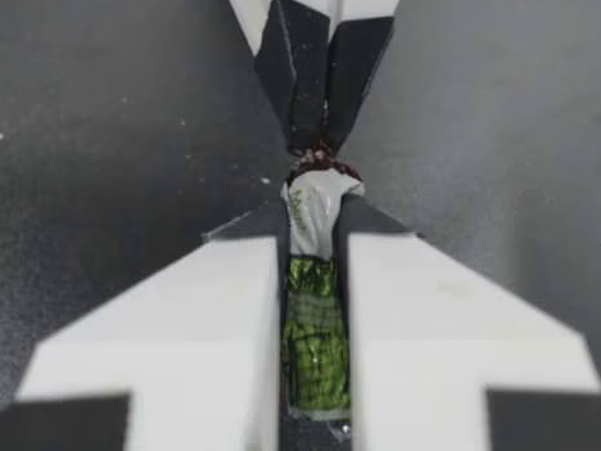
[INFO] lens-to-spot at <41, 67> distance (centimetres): 42.8
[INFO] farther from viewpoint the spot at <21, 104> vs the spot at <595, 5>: spot at <595, 5>
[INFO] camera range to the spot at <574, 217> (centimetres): 42.6
